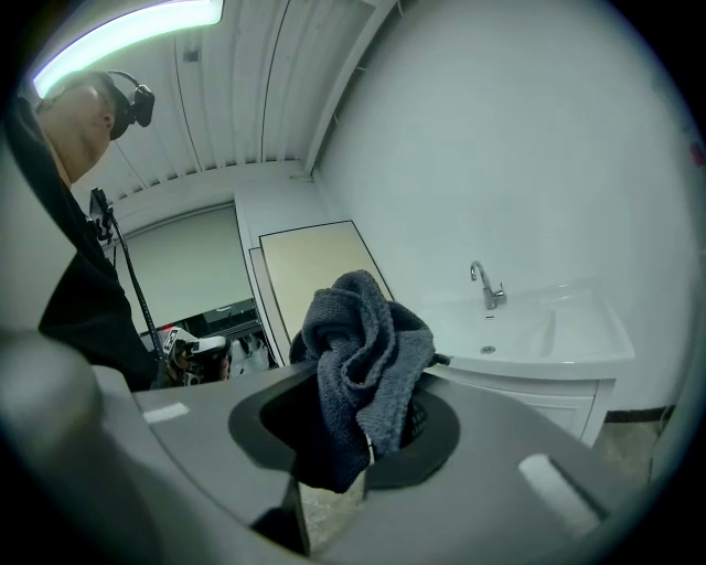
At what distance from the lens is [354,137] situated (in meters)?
1.24

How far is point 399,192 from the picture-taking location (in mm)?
1075

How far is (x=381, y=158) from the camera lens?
1.10 meters

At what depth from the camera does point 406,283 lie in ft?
4.17

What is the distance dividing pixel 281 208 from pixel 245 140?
2.867 ft

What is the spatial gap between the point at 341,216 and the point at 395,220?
2.573 ft

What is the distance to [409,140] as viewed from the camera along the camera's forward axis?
0.85 m

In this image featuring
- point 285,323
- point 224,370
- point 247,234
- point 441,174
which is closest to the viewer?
point 224,370

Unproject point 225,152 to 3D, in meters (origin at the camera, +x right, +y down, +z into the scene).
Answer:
(-1.368, -1.391, 1.303)

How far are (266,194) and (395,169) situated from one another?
4.949 ft

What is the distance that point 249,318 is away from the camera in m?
1.70

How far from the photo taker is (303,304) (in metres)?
1.18

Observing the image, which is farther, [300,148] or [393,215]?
[300,148]

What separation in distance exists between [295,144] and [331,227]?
124.0cm

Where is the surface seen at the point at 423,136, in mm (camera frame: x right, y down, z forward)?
(439, -860, 769)

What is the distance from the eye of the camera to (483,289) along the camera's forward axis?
707 millimetres
